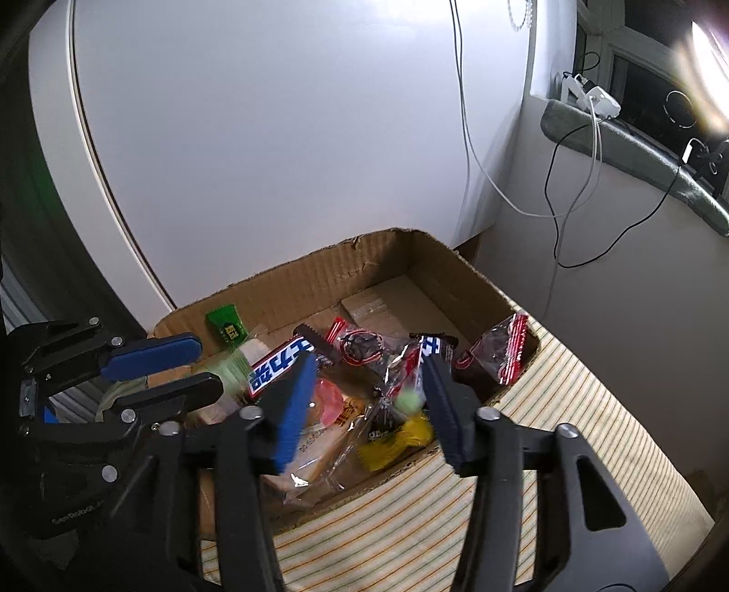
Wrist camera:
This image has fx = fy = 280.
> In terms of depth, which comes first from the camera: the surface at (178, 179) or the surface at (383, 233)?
the surface at (178, 179)
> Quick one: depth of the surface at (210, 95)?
6 inches
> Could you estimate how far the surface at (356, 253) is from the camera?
10 inches
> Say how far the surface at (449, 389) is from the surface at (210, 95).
10 inches
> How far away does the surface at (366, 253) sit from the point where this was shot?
10 inches
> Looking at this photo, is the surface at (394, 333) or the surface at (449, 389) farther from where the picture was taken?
the surface at (394, 333)
